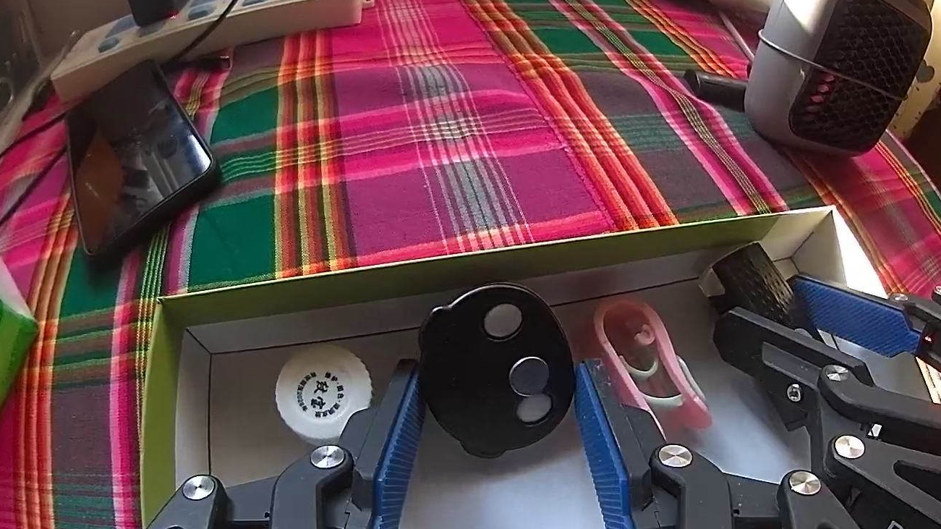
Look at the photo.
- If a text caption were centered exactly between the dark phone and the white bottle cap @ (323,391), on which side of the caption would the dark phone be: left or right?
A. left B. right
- A.
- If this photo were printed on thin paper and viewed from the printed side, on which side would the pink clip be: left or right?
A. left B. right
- B.
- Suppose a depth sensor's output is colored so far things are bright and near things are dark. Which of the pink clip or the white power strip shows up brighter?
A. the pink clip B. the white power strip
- B.
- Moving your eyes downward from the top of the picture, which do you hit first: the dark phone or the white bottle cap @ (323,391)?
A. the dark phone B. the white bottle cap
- A.
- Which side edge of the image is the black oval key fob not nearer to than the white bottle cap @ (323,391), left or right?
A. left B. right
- A.
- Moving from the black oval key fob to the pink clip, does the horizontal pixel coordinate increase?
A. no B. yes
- B.
